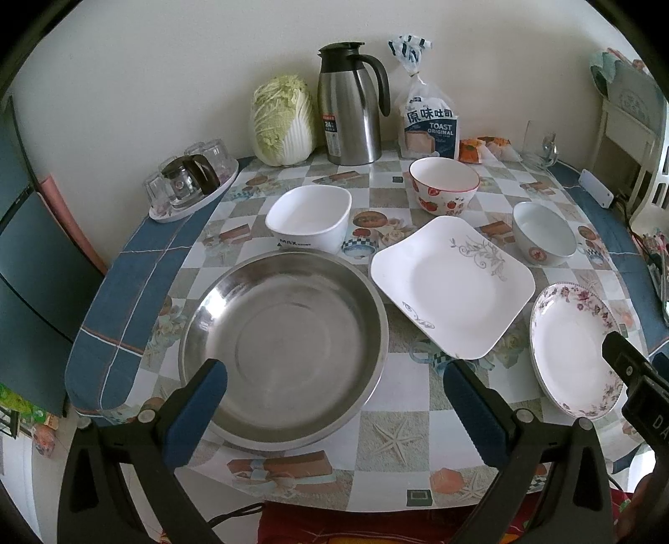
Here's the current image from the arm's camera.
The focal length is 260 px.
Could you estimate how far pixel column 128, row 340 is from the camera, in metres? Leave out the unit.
0.315
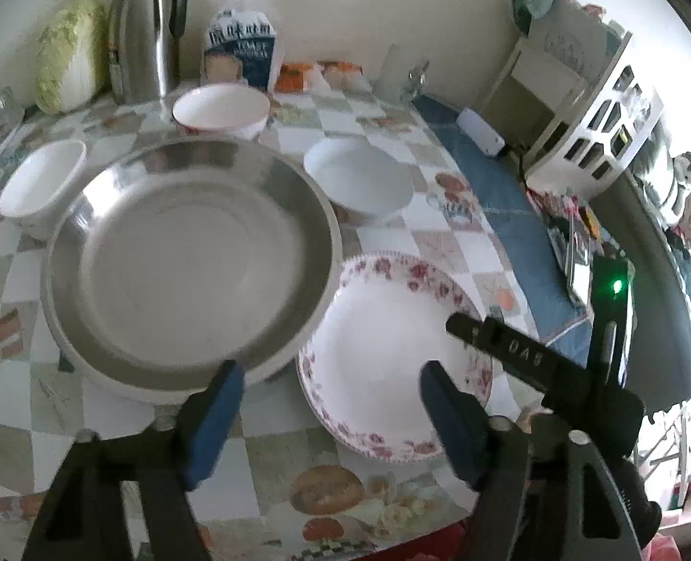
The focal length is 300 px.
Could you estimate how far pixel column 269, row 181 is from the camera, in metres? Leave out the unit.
0.249
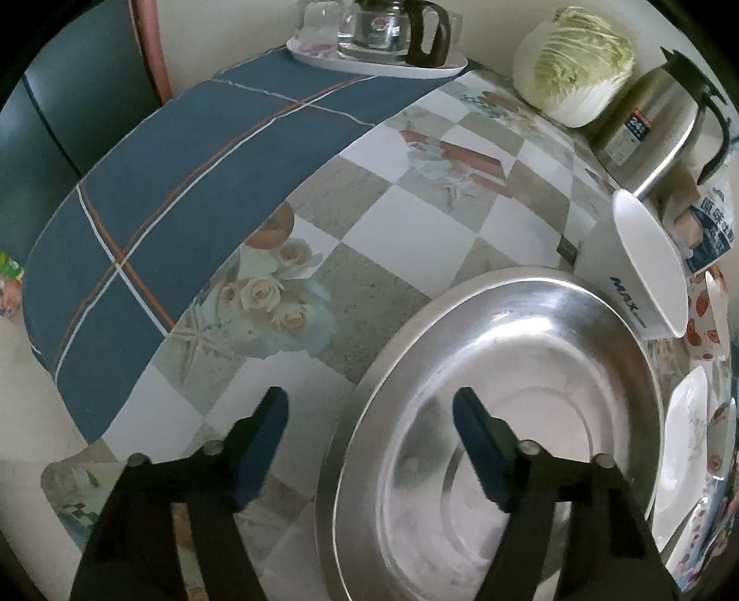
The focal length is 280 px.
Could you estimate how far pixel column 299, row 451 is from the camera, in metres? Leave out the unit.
0.122
